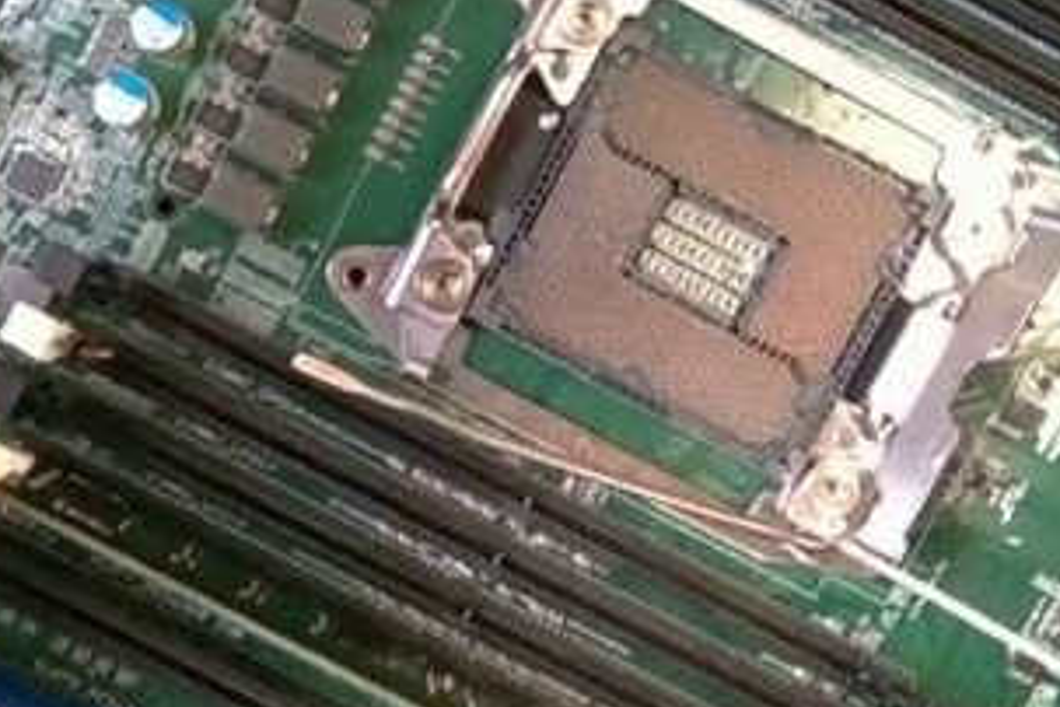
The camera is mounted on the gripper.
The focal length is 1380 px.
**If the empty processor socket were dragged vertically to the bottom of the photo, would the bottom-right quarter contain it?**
Yes

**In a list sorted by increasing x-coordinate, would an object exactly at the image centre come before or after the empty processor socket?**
Before

